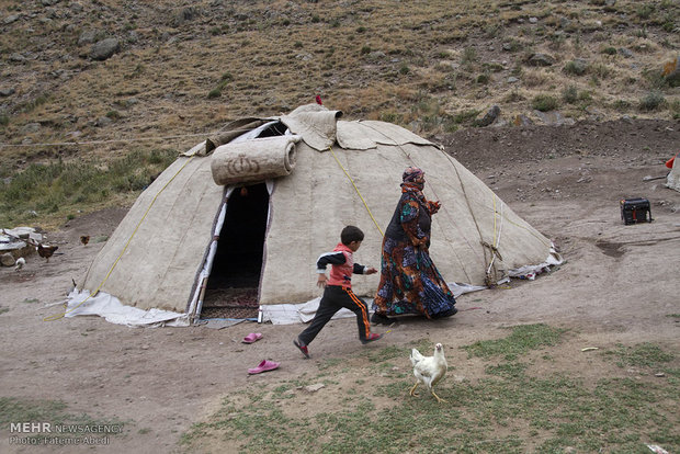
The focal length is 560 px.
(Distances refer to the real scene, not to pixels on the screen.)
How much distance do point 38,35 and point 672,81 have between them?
33.7m

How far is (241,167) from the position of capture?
238 inches

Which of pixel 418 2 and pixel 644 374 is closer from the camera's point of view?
pixel 644 374

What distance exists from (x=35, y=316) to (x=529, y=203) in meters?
9.60

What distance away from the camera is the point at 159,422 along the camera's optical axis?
3.60 m

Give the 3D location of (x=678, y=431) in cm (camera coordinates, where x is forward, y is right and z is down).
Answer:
(278, 168, 102)

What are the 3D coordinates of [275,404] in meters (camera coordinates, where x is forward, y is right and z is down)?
(3.72, -0.43, 1.18)

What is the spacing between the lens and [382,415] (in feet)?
10.9

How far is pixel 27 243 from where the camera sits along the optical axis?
11203mm

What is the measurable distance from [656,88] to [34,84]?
28590 millimetres

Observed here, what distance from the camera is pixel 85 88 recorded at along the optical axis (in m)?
28.2

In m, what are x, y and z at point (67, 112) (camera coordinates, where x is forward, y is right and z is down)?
(26.20, -12.78, -5.37)

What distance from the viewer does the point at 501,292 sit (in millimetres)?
5910

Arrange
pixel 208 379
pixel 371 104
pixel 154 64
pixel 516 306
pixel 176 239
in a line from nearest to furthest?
pixel 208 379, pixel 516 306, pixel 176 239, pixel 371 104, pixel 154 64

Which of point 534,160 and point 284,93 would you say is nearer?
point 534,160

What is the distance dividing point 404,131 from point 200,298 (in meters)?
3.76

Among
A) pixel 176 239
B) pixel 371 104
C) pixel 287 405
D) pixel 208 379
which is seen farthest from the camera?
pixel 371 104

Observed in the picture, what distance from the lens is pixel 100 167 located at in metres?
19.8

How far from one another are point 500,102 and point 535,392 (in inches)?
636

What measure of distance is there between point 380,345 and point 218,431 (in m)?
1.71

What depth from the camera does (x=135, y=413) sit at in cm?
378

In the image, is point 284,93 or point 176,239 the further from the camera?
point 284,93

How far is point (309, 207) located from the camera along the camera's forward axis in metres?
6.21
